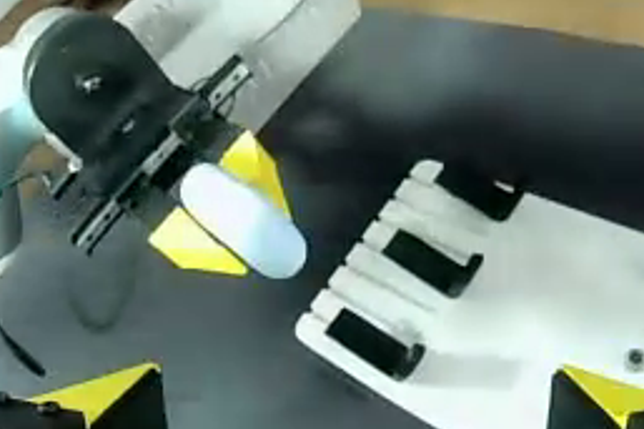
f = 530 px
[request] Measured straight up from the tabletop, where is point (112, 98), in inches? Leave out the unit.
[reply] 7.3
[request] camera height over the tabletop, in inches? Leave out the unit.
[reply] 11.5
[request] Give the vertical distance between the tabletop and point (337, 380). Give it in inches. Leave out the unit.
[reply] 0.0
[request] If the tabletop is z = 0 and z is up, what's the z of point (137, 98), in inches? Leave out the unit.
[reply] 6.9
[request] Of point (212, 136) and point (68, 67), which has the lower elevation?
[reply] point (212, 136)
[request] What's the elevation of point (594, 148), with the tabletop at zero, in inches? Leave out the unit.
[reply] 0.0
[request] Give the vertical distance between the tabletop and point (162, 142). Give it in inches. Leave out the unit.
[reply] 6.1
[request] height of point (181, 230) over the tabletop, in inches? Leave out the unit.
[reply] 6.0
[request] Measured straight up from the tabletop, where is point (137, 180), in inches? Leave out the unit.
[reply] 6.0
